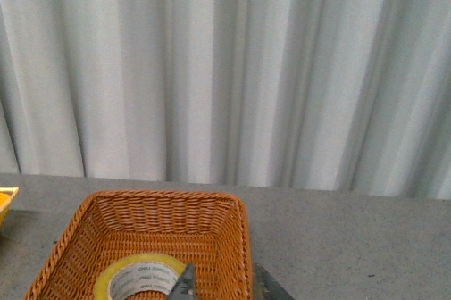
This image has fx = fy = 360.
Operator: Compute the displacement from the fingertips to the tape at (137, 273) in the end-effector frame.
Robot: 68 mm left, 227 mm down, 244 mm forward
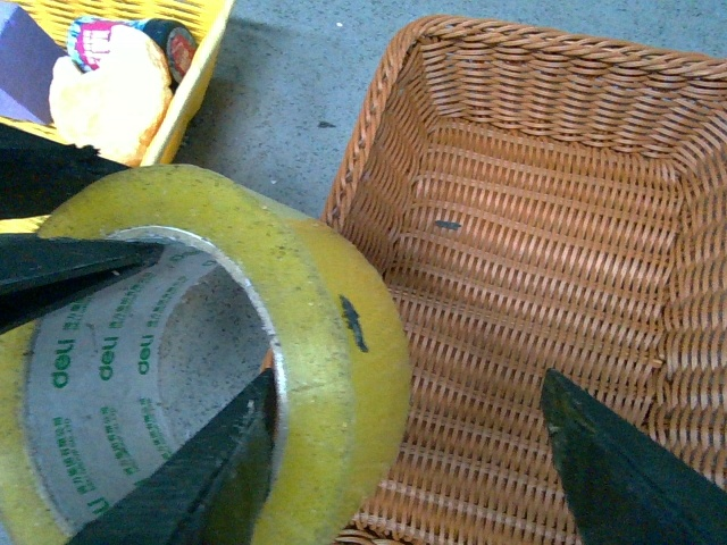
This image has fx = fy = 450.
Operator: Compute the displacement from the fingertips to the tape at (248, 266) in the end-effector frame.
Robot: 33 mm left, 22 mm up, 11 mm forward
